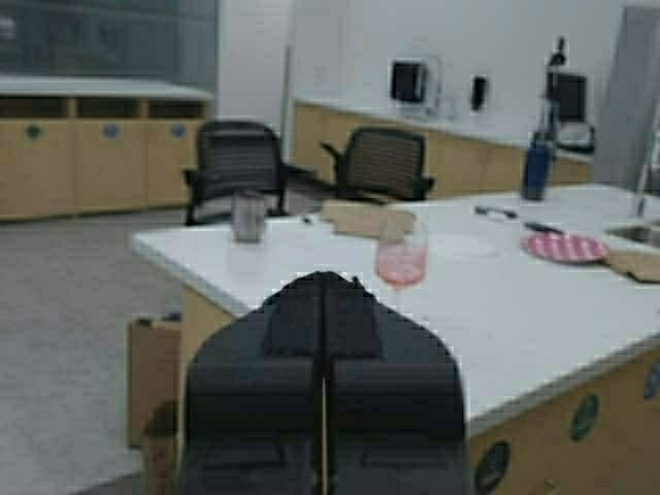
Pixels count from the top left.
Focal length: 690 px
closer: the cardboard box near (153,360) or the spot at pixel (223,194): the cardboard box near (153,360)
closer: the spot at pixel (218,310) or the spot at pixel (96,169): the spot at pixel (218,310)
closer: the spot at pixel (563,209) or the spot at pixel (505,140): the spot at pixel (563,209)
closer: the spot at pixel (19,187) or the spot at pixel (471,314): the spot at pixel (471,314)
